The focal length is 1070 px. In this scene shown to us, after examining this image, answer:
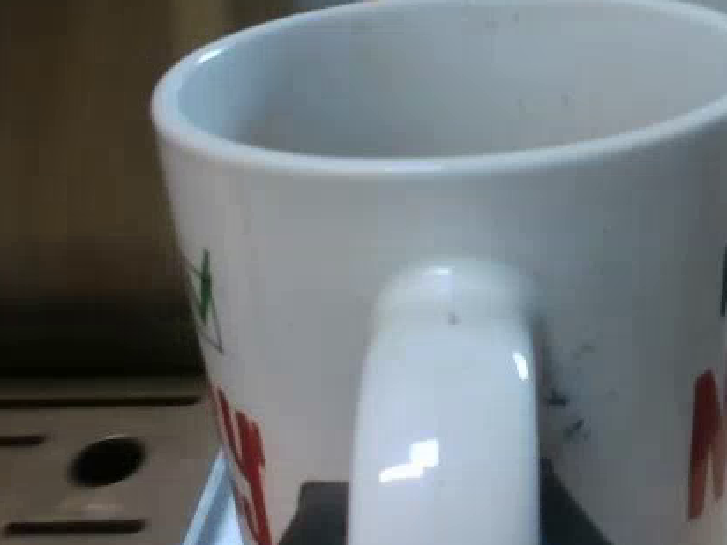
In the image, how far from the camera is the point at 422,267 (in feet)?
0.407

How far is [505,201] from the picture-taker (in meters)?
0.122

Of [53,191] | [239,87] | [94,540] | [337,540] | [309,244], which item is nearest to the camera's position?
[337,540]

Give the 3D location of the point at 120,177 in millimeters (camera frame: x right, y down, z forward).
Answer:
(-70, -27, 316)

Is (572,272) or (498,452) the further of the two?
(572,272)

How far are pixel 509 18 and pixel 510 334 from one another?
0.088 metres

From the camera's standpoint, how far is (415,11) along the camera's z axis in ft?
0.601

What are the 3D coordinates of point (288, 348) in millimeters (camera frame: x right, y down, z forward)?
(-9, 10, 136)

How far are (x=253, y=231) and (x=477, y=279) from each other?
0.028 m

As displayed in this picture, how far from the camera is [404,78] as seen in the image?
18.6cm

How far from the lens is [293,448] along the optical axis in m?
0.142

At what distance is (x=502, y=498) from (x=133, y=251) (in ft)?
0.825

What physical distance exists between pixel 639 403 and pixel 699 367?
13 millimetres

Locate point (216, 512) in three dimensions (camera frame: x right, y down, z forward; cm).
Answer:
(-3.5, 5.8, 26.1)

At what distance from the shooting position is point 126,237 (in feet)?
1.070

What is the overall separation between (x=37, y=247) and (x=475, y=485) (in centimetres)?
26.4

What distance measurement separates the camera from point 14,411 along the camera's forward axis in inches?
11.92

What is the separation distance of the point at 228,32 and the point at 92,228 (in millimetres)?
76

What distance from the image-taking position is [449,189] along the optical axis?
4.77 inches

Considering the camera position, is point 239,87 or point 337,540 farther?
point 239,87

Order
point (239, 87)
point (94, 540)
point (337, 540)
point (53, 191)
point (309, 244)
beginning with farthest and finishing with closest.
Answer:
1. point (53, 191)
2. point (94, 540)
3. point (239, 87)
4. point (309, 244)
5. point (337, 540)

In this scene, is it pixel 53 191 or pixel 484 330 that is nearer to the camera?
pixel 484 330

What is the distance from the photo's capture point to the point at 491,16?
0.182m
